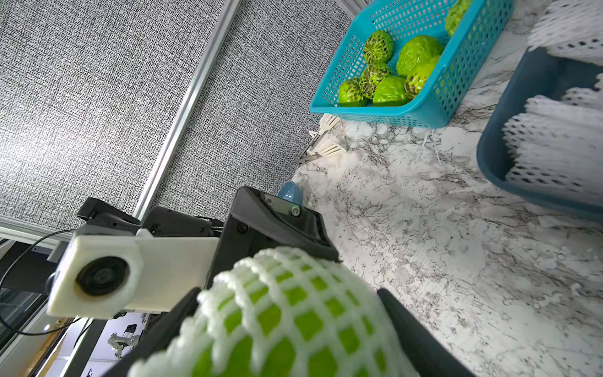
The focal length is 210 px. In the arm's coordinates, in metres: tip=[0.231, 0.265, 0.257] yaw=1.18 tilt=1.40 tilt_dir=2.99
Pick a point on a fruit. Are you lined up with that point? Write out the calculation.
Fruit: pixel (424, 47)
Spot straight below the gripper: (514, 367)
Gap right in the image ≈ 0.139 m (measured in the arm's xy plane; from this camera angle, the point appears left of the landing spot)
Gap up in the image ≈ 0.381 m
Image right, in the arm's axes = (cos(yaw), sin(yaw)) = (cos(1.18), sin(1.18)) = (0.381, 0.925)
Image up, in the arm's axes = (-sin(yaw), cos(yaw)) = (-0.925, 0.381)
Move = gap right · image right + gap up · image up = 0.139 · (0.381, 0.925) + 0.381 · (-0.925, 0.381) = (-0.299, 0.274) m
Goal = tip + move = (0.231, 0.265) + (-0.299, 0.274) = (-0.068, 0.539) m
Length of the move = √((-0.299)² + 0.274²) = 0.406 m
Lined up (within 0.02 m)? 0.406 ≥ 0.02, so no
